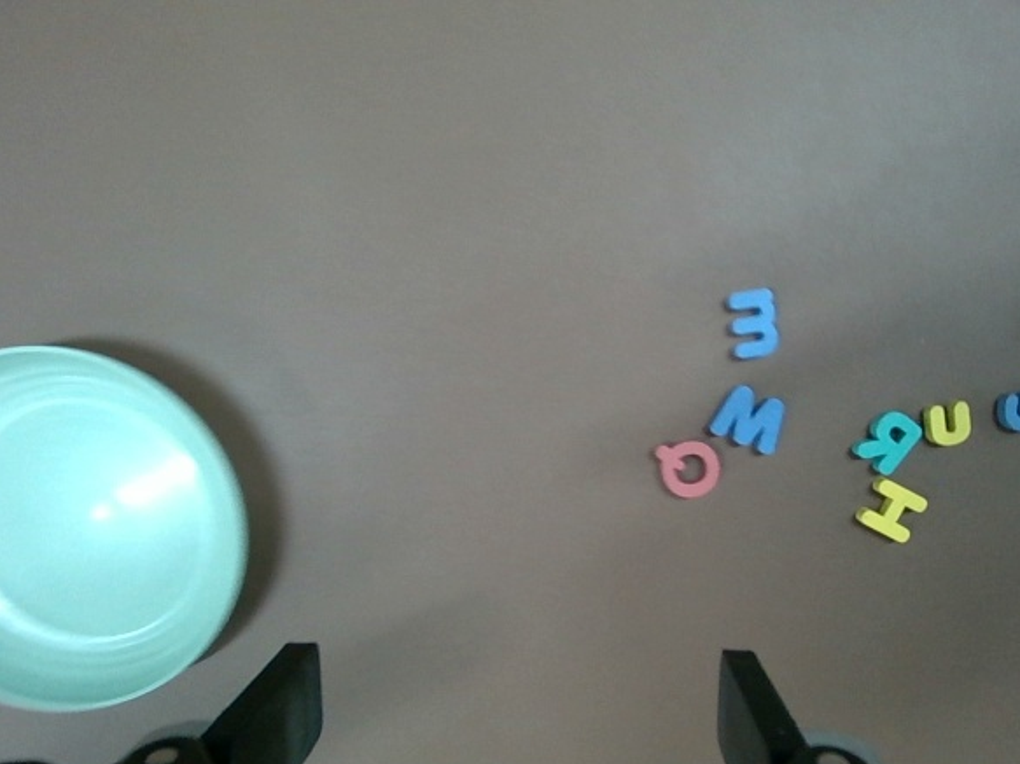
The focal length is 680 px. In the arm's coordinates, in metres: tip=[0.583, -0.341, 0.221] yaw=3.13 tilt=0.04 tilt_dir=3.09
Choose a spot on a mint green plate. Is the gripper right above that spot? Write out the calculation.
Mint green plate: pixel (84, 525)
Going straight down, the gripper lands at: (532, 500)
Offset right in the picture ≈ -0.251 m
Offset up in the picture ≈ -0.006 m
Picture right, in the arm's axes = (cos(yaw), sin(yaw)) = (cos(3.13), sin(3.13)) = (-1.000, 0.012)
Picture up, in the arm's axes = (-sin(yaw), cos(yaw)) = (-0.012, -1.000)
Move = offset right × picture right + offset up × picture up = -0.251 × (-1.000, 0.012) + (-0.006) × (-0.012, -1.000) = (0.251, 0.003) m
Goal = tip + move = (0.583, -0.341) + (0.251, 0.003) = (0.834, -0.338) m
Distance to move = √(0.251² + 0.003²) = 0.251 m
Lined up (within 0.02 m)? 0.251 ≥ 0.02, so no
